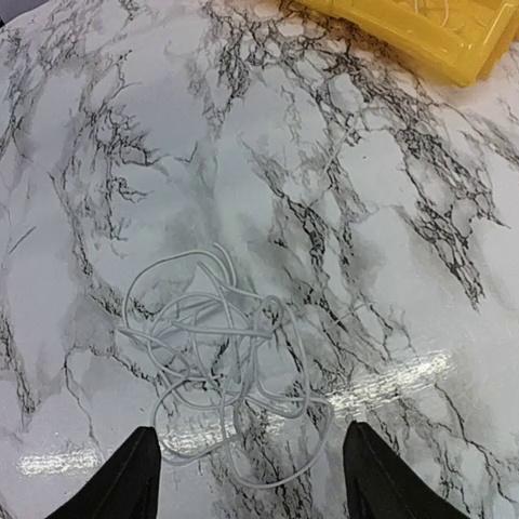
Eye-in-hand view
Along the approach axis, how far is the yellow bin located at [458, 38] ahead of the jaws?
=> Approximately 17.1cm.
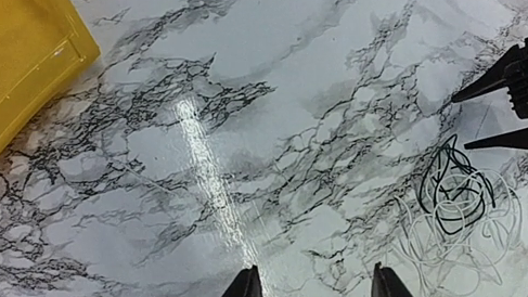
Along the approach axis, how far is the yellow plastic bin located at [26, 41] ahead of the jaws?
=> Approximately 17.8cm.
